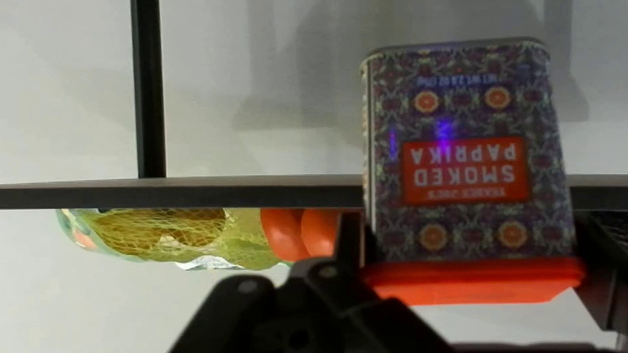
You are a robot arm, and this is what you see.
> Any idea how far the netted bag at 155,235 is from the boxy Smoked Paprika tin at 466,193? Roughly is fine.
32 cm.
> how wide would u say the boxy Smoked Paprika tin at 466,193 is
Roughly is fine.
6 cm.
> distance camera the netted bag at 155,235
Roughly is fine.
39 cm.
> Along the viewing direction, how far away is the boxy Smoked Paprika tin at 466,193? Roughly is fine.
14 cm.
